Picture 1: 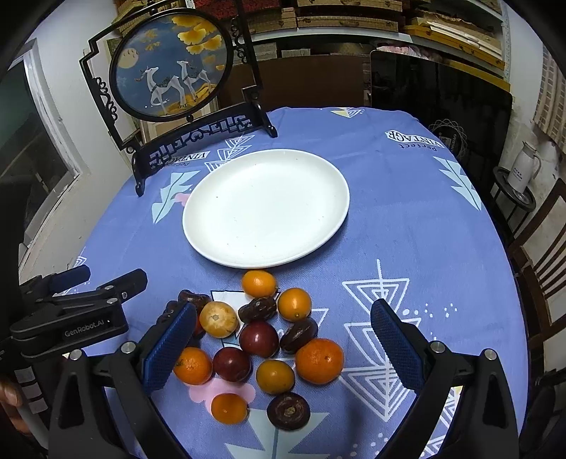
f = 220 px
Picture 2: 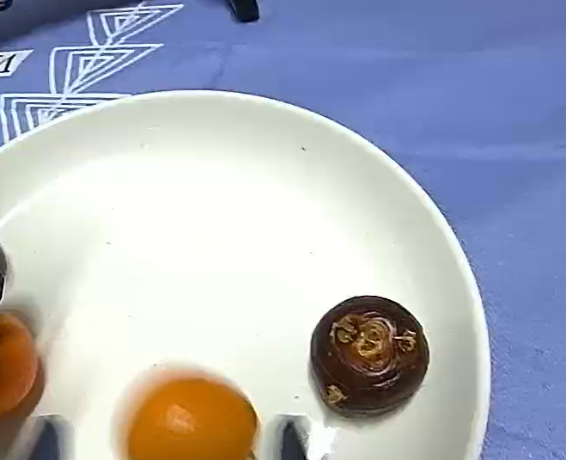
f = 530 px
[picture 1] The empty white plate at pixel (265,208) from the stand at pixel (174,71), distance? roughly 16.2 inches
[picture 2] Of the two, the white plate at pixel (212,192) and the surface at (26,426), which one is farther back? the white plate at pixel (212,192)
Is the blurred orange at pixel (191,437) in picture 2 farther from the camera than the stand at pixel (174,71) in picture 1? no
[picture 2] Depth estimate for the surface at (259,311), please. roughly 8.0 inches
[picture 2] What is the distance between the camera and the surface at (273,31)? roughly 13.7 inches
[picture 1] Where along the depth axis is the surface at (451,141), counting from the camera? roughly 34.4 inches
